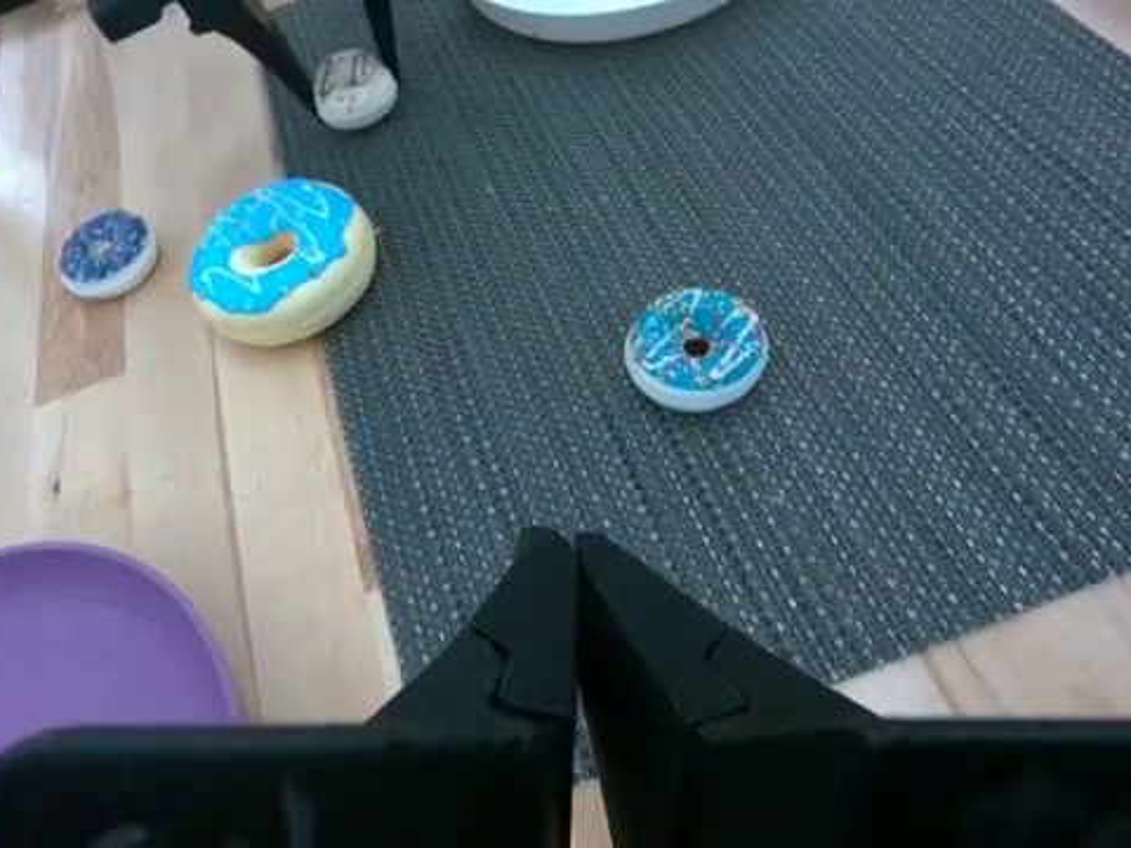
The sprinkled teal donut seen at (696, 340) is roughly 1.9 inches across.
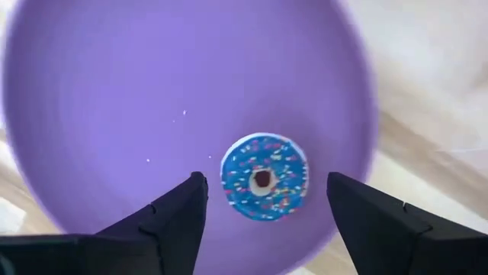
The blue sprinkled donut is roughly 1.9 inches across.
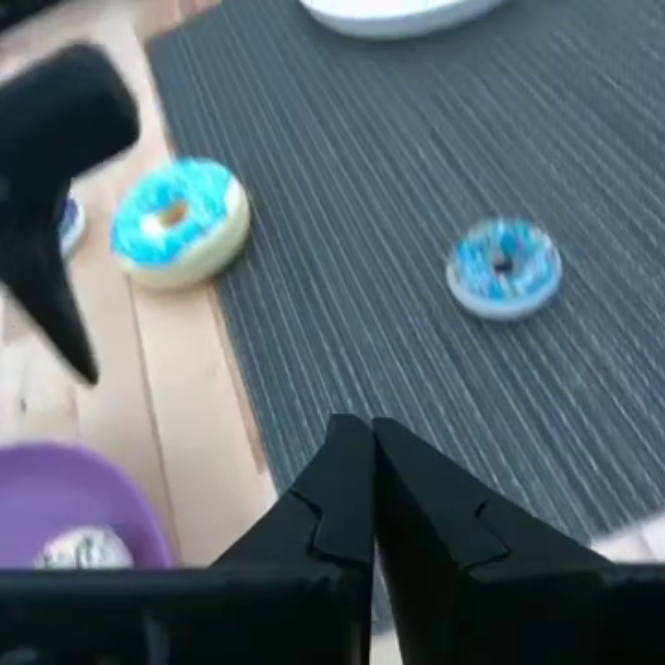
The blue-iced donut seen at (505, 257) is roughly 1.9 inches across.
